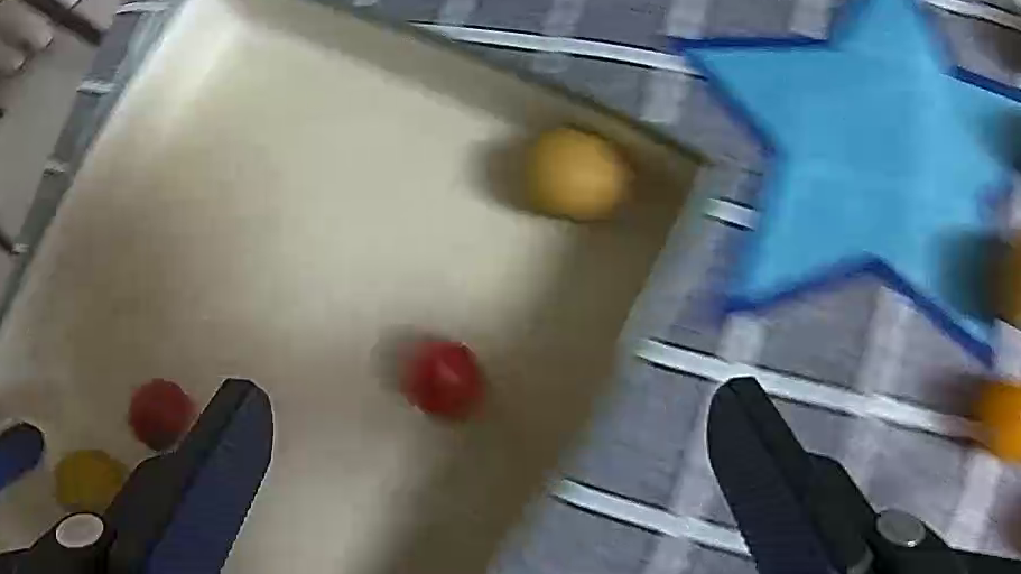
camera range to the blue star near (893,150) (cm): 17.3
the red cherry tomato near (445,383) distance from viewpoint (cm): 17.8
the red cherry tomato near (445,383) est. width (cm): 2.2
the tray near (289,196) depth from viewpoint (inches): 9.0
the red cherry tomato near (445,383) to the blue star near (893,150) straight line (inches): 5.6
